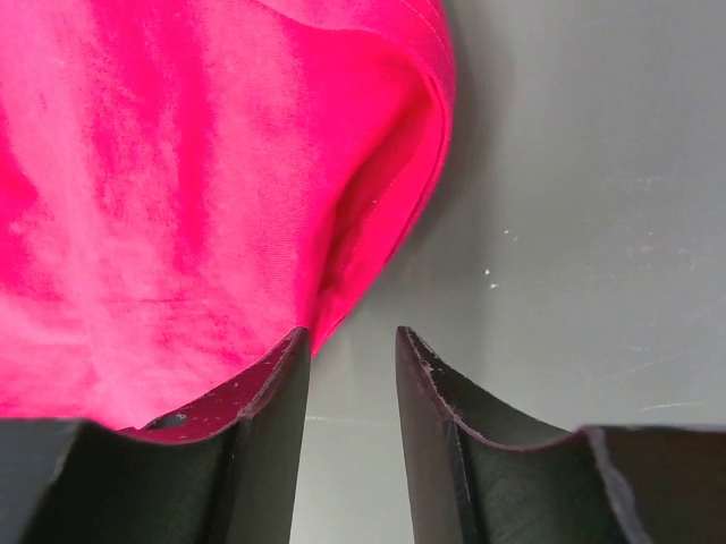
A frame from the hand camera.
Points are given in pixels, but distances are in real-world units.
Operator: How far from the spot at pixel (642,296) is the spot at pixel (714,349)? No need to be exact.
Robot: ~3 centimeters.
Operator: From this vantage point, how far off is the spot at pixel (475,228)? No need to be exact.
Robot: ~15 centimeters.
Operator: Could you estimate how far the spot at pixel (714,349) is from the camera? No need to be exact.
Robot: ~14 centimeters.
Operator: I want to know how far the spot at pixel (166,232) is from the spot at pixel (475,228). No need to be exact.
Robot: ~11 centimeters.
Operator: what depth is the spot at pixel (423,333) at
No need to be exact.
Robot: ~17 centimeters.
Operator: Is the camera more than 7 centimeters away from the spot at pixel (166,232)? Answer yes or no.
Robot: Yes.
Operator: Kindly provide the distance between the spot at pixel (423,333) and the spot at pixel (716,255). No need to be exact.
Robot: ~9 centimeters.
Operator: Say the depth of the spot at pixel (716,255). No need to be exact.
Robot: ~13 centimeters.
